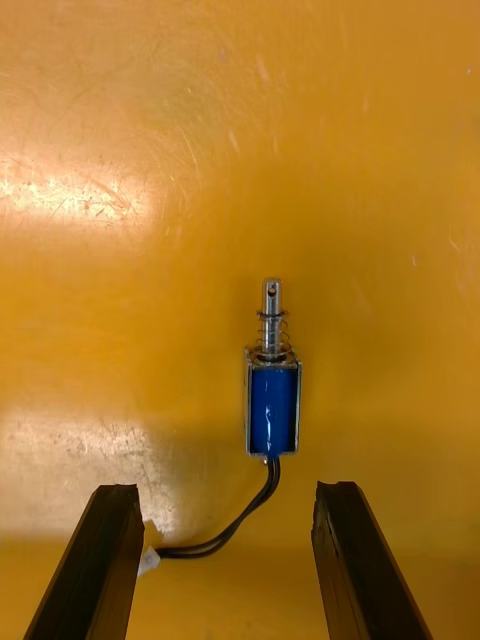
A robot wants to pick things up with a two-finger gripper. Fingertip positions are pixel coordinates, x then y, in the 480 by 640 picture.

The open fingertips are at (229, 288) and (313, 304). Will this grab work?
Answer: Yes

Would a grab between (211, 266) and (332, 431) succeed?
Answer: No

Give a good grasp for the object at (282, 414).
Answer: [[209, 366], [333, 363]]

